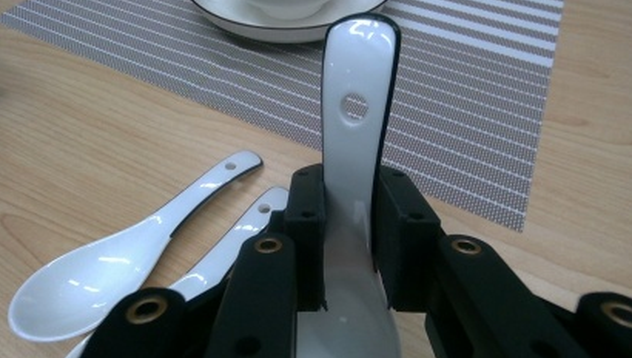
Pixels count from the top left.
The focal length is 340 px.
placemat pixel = [467, 94]
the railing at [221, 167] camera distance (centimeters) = not in frame
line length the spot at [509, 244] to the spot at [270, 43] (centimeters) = 22.2
